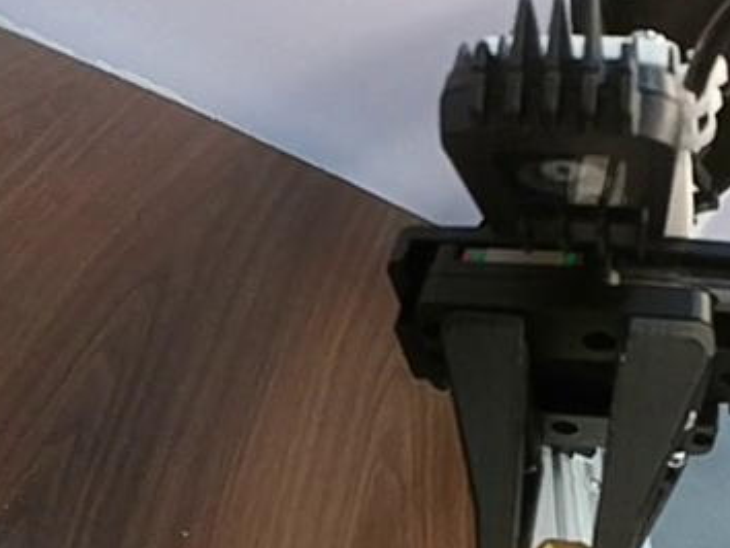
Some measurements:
Depth-wise, of the spot at pixel (531, 58) and the spot at pixel (95, 546), the nearer is the spot at pixel (531, 58).
Given the spot at pixel (531, 106) and the spot at pixel (493, 478), the farther one from the lens is the spot at pixel (493, 478).
From the look of it, the spot at pixel (264, 415) is 0.419 metres from the camera.
The spot at pixel (330, 196) lies at roughly 0.651 metres from the camera.
The distance from the camera to the spot at pixel (287, 172) is 0.650 metres.
From the spot at pixel (95, 546) to the spot at pixel (330, 196) it is 0.411 metres.
